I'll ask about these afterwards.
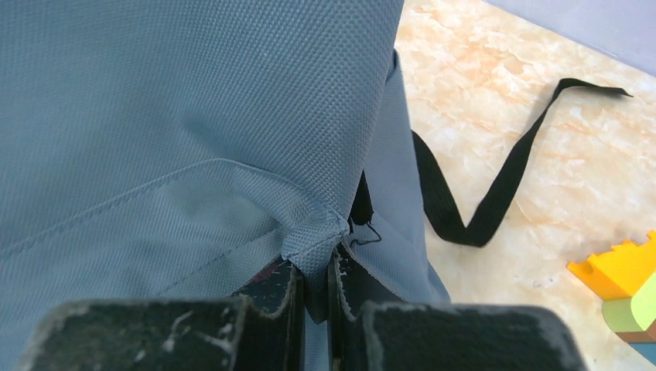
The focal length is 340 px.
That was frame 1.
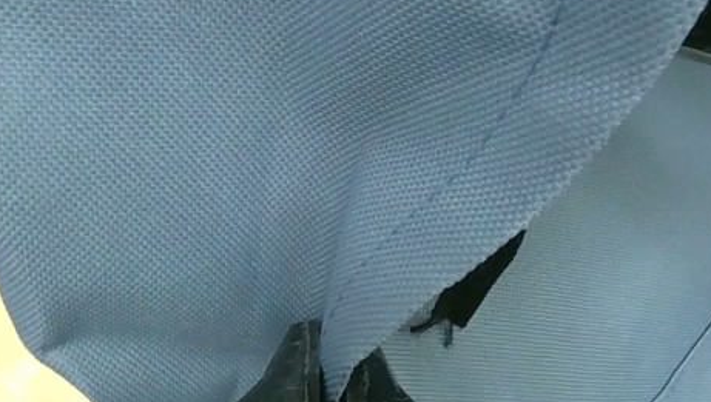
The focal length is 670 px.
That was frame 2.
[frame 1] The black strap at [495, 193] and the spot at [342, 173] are 11.0 inches apart.
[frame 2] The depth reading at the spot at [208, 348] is 5.4 inches.
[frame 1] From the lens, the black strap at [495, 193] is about 13.1 inches away.
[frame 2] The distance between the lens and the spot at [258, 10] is 4.4 inches.
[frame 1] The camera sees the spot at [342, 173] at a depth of 4.2 inches.
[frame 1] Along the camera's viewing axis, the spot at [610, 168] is 13.3 inches out.
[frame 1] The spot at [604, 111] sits 14.5 inches from the camera.
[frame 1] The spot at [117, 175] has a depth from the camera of 5.7 inches.
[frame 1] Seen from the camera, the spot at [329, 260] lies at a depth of 4.1 inches.
